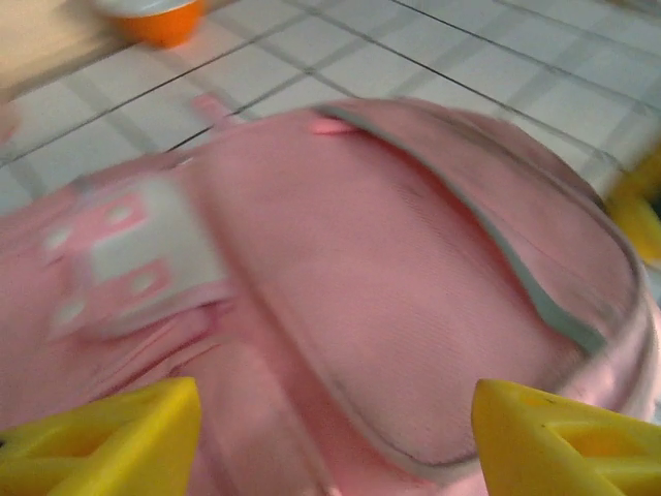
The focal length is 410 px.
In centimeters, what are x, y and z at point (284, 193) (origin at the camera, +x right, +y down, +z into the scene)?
(-2.4, -3.1, 22.3)

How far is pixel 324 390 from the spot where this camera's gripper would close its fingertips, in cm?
6.4

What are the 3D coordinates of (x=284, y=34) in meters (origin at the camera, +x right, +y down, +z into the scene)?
(-0.056, -0.273, 0.515)

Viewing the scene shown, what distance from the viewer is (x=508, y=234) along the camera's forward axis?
18.1 cm

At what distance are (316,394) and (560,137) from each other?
375 mm

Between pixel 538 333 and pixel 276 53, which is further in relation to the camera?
pixel 276 53

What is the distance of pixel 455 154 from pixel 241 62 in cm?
35.2

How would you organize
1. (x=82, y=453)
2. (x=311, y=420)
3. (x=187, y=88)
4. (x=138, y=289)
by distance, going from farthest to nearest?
(x=187, y=88)
(x=138, y=289)
(x=311, y=420)
(x=82, y=453)

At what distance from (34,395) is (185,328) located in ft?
0.228

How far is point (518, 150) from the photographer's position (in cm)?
22.0

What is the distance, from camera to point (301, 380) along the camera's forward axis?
0.159 meters

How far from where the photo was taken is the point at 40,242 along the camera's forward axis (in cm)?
22.8

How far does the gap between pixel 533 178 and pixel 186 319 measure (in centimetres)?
18.5

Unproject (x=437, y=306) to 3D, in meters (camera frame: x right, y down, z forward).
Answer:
(0.045, 0.023, 0.169)

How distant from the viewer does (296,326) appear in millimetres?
170

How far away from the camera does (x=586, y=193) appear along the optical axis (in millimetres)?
197

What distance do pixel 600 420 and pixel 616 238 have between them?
0.436ft

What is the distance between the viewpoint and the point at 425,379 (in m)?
0.151

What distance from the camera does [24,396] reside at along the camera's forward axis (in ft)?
0.585

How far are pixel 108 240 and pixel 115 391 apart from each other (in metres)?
0.090

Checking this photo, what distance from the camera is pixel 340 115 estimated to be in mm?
255

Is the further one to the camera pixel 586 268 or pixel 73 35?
pixel 73 35

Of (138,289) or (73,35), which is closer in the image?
(138,289)

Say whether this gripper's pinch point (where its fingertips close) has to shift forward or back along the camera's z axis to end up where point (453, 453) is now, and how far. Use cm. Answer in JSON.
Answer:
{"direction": "forward", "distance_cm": 4.1}

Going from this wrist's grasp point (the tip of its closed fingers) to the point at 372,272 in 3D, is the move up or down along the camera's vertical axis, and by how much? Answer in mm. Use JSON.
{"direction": "up", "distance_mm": 24}

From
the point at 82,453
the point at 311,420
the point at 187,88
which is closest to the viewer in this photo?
the point at 82,453

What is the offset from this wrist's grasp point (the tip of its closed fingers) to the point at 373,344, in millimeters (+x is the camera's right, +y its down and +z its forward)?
(16, 3, 68)
